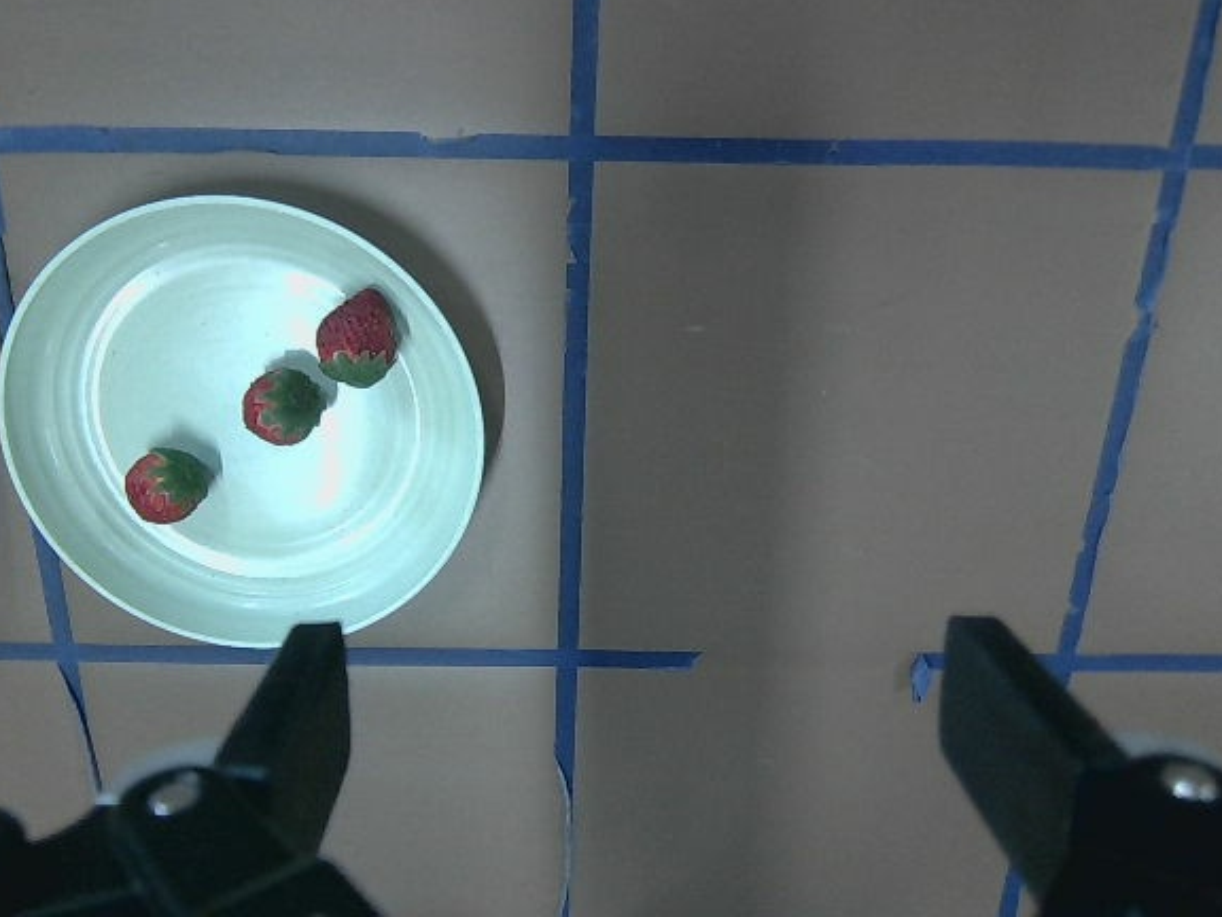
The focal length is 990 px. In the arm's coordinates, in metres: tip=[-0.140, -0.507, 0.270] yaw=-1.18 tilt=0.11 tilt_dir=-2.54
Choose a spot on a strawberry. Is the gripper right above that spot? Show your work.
Strawberry: at (357, 338)
Where the gripper would land: (596, 301)
Gap right in the picture ≈ -0.093 m
Gap up in the picture ≈ -0.005 m
Picture right, in the arm's axes = (cos(yaw), sin(yaw)) = (cos(-1.18), sin(-1.18)) = (0.381, -0.925)
Picture up, in the arm's axes = (-sin(yaw), cos(yaw)) = (0.925, 0.381)
Move = gap right × picture right + gap up × picture up = -0.093 × (0.381, -0.925) + (-0.005) × (0.925, 0.381) = (-0.040, 0.084) m
New position = tip + move = (-0.140, -0.507) + (-0.040, 0.084) = (-0.180, -0.423) m
Distance to move = √((-0.040)² + 0.084²) = 0.093 m
Lined up (within 0.02 m)? 0.093 ≥ 0.02, so no
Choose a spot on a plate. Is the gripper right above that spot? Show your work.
Plate: at (145, 327)
Where the gripper would land: (596, 301)
Gap right in the picture ≈ -0.187 m
Gap up in the picture ≈ -0.006 m
Picture right, in the arm's axes = (cos(yaw), sin(yaw)) = (cos(-1.18), sin(-1.18)) = (0.381, -0.925)
Picture up, in the arm's axes = (-sin(yaw), cos(yaw)) = (0.925, 0.381)
Move = gap right × picture right + gap up × picture up = -0.187 × (0.381, -0.925) + (-0.006) × (0.925, 0.381) = (-0.077, 0.171) m
New position = tip + move = (-0.140, -0.507) + (-0.077, 0.171) = (-0.217, -0.336) m
Distance to move = √((-0.077)² + 0.171²) = 0.188 m
Lined up (within 0.02 m)? 0.188 ≥ 0.02, so no
